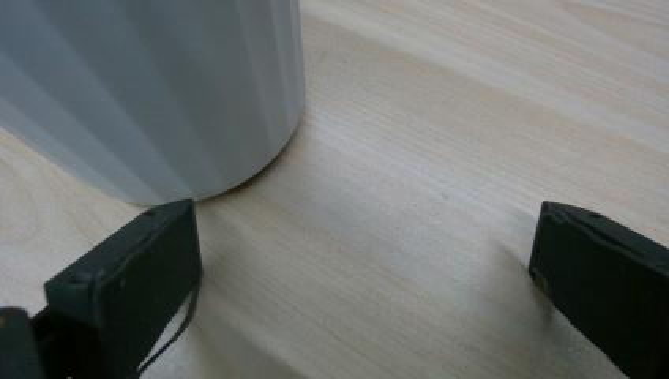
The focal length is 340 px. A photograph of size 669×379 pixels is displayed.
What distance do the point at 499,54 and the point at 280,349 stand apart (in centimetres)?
13.5

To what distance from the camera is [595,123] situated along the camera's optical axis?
0.122 meters

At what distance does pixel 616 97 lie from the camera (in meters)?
0.128

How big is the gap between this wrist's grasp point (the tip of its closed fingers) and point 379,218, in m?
0.009

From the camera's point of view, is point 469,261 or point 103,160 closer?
point 103,160

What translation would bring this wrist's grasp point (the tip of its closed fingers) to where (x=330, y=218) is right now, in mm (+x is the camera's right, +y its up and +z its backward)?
(-10, -3, 7)

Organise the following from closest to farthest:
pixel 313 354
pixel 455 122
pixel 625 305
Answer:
1. pixel 625 305
2. pixel 313 354
3. pixel 455 122

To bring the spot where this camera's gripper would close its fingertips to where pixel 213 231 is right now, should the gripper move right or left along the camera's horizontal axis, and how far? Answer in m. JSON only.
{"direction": "left", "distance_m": 0.045}

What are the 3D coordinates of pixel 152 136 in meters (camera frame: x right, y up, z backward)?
(-0.038, 0.011, -0.072)

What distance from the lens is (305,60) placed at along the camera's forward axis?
137mm

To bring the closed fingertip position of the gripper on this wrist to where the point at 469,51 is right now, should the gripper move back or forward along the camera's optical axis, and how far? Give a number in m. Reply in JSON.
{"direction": "forward", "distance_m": 0.027}

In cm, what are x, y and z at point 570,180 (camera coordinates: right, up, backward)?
(7.8, 0.3, -11.2)

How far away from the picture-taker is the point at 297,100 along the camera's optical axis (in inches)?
4.23

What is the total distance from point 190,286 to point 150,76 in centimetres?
4.9

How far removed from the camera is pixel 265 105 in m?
0.088

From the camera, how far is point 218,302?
0.094 metres

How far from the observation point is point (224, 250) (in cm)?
10.1

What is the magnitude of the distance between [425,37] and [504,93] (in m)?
0.041

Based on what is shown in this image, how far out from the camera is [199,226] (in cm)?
10.4

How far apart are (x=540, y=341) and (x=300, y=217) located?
7.4 cm

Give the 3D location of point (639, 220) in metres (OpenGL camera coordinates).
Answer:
(0.094, -0.010, -0.105)

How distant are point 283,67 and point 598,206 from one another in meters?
0.105

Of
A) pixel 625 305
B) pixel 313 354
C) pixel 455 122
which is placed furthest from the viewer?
pixel 455 122

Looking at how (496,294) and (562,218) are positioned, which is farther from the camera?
(496,294)

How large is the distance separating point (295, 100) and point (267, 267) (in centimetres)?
5.1

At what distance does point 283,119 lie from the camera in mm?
100

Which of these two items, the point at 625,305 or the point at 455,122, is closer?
the point at 625,305
